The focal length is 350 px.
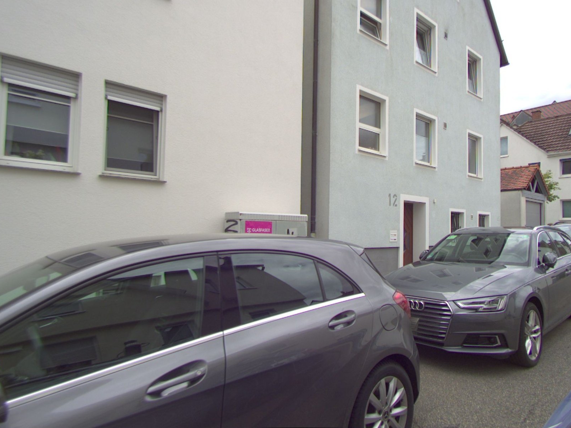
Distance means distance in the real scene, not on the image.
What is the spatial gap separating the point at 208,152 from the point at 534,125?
27577 mm

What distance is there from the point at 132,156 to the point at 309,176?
12.9 feet

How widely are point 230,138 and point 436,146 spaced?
6.78 meters

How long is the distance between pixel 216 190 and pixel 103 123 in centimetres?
186

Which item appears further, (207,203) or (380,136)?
(380,136)

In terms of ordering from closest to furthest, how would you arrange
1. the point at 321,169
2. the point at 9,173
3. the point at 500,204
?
the point at 9,173 → the point at 321,169 → the point at 500,204

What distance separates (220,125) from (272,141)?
1.08 metres

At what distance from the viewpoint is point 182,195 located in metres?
5.58

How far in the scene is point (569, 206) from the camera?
69.8 feet

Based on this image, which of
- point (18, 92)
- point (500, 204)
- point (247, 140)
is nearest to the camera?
point (18, 92)

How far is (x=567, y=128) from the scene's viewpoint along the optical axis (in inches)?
886

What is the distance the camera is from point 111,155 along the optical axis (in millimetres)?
5186

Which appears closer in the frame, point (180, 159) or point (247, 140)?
point (180, 159)

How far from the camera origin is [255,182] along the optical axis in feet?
21.0

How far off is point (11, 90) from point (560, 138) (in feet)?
91.2

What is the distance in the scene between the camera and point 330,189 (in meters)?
7.55

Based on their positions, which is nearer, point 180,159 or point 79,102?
point 79,102

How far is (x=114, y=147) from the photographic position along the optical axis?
206 inches

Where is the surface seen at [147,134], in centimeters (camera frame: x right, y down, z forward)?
(-211, -117, 552)

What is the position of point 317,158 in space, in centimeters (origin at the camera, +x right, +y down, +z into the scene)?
(71, -119, 787)

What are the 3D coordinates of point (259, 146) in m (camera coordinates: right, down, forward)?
(-0.48, -1.18, 6.50)

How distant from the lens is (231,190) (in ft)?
20.1

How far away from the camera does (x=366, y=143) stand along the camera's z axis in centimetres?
992
